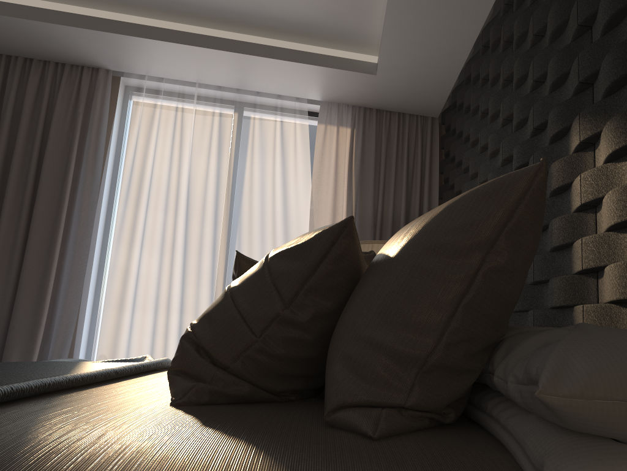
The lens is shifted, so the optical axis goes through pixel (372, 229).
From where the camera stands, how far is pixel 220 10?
3.33m

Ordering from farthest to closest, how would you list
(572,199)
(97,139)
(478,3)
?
1. (97,139)
2. (478,3)
3. (572,199)

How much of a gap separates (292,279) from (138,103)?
130 inches

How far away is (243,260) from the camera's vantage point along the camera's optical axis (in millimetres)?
1544

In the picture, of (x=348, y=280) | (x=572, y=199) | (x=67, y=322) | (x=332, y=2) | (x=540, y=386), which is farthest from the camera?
(x=67, y=322)

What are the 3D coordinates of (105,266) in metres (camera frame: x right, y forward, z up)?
(-1.80, 3.63, -0.24)

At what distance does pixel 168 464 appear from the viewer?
68cm

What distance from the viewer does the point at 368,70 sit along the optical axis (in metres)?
3.67

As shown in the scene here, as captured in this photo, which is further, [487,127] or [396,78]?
[396,78]

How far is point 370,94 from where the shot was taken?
13.0 feet

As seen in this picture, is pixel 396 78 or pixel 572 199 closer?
pixel 572 199

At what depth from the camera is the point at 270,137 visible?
401 centimetres

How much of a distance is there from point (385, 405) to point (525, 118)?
1.67 meters

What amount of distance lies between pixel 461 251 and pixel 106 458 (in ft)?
2.02

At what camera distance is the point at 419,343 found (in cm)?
92

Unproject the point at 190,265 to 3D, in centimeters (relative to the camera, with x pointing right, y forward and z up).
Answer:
(-125, 370, -25)

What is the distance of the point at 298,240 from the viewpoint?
1190mm

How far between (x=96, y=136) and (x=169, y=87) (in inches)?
24.3

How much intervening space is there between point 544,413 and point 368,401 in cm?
30

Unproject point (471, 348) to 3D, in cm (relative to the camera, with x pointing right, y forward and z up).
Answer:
(17, 95, -21)

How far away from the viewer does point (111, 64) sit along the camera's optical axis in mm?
3729

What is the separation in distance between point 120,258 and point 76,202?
1.53ft

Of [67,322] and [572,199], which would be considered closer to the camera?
[572,199]
